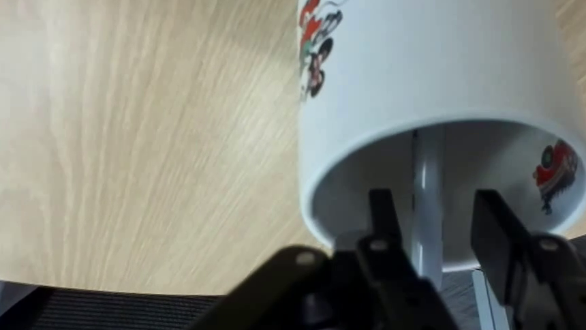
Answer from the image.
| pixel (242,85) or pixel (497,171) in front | pixel (497,171) |
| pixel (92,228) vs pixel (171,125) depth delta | 9.1 cm |
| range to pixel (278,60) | 23.5 cm |
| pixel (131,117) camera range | 26.9 cm |
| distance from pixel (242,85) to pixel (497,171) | 12.7 cm |
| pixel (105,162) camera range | 30.2 cm |
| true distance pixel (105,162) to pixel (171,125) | 5.6 cm |
